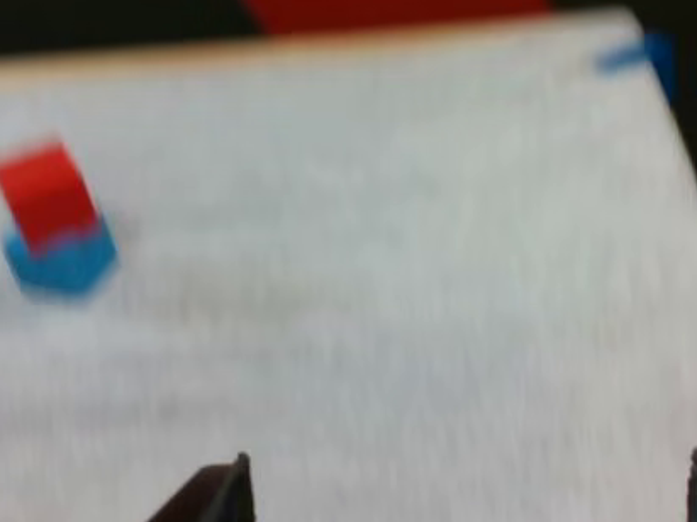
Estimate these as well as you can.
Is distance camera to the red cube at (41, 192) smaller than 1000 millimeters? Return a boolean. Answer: true
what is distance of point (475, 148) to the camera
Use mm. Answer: about 664 millimeters
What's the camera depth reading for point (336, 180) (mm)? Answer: about 655 millimeters
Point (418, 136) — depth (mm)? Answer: about 682 millimeters
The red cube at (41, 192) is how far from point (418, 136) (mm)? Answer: about 249 millimeters
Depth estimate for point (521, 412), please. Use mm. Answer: about 490 millimeters
